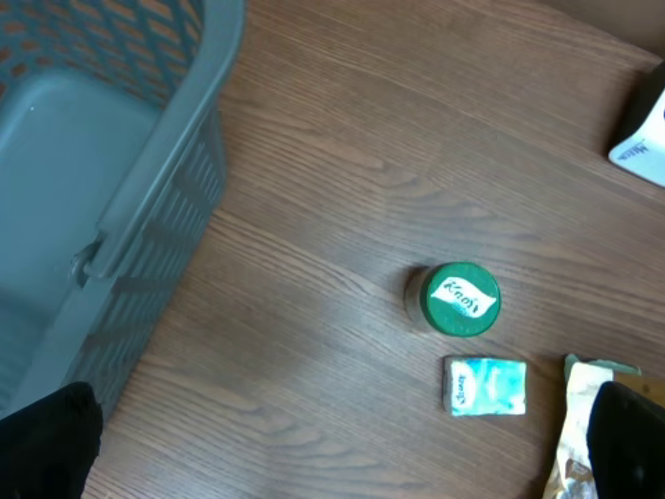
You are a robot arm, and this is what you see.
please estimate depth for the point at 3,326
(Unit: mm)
418 mm
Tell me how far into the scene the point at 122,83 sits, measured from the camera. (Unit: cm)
42.3 cm
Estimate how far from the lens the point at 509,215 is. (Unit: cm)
48.9 cm
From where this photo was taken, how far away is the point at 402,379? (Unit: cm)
46.2 cm
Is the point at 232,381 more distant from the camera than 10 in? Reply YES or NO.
YES
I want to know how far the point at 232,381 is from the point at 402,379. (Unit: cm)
17.3 cm
